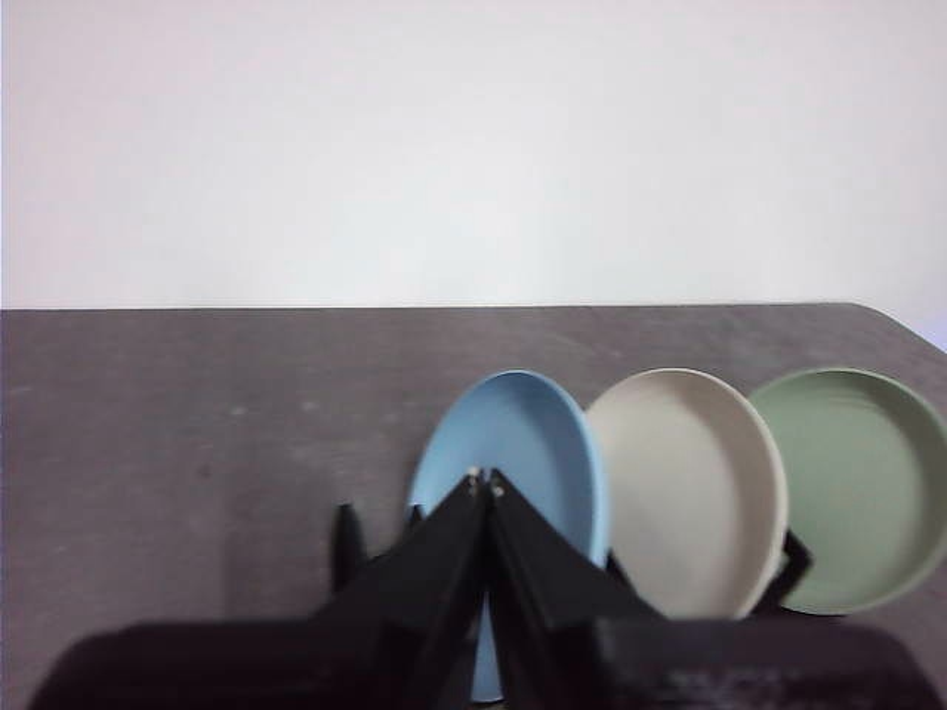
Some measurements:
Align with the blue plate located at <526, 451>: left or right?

right

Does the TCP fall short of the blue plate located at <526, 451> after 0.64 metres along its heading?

no

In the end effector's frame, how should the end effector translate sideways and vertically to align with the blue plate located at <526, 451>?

right 0.028 metres, down 0.151 metres

